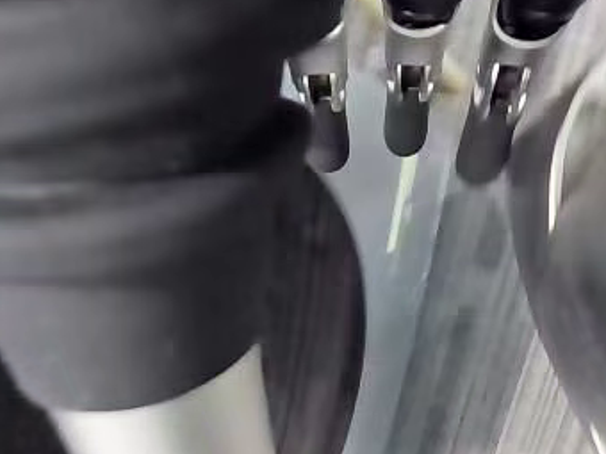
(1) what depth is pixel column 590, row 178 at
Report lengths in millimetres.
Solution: 126
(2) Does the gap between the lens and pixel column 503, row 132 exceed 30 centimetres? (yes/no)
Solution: No
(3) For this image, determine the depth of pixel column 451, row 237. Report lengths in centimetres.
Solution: 62.6
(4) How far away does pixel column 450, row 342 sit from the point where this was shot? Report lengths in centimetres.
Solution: 63.1
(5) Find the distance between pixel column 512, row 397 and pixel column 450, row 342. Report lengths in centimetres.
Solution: 9.4
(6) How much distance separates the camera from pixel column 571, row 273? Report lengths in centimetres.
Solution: 12.9
